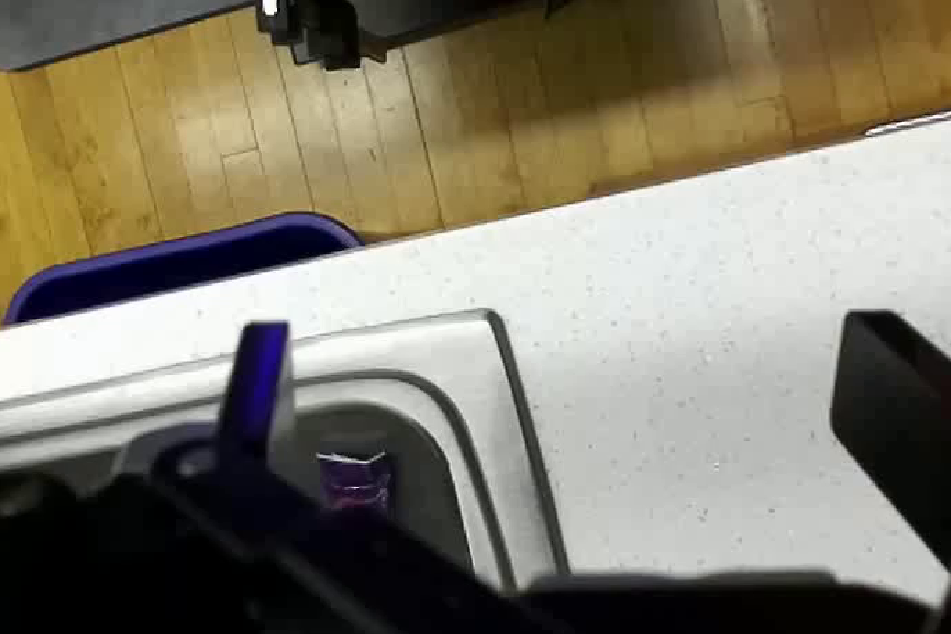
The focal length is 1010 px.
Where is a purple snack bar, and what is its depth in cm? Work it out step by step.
Location: (355, 476)
Edge pixels: (322, 483), (391, 483)
Apparent size = 391 - 322 = 69 px
Real size ≈ 4.7 cm
Distance = focal length × real size / apparent size = 1010 × 4.7 / 69 = 68.8 cm
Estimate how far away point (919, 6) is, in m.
1.251
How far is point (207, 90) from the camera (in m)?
1.451
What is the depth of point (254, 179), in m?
1.452
